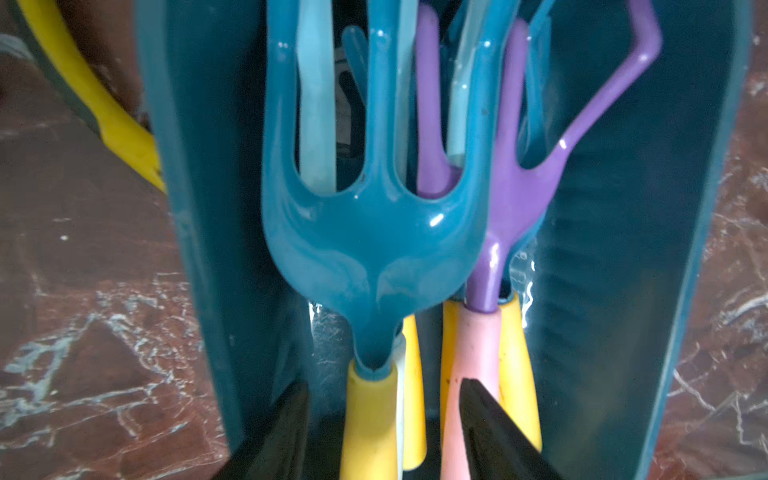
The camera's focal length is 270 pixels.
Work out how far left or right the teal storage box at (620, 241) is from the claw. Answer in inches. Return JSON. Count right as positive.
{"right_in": 4.0}
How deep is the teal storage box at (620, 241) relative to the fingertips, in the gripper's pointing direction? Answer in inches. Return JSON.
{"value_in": 1.6}
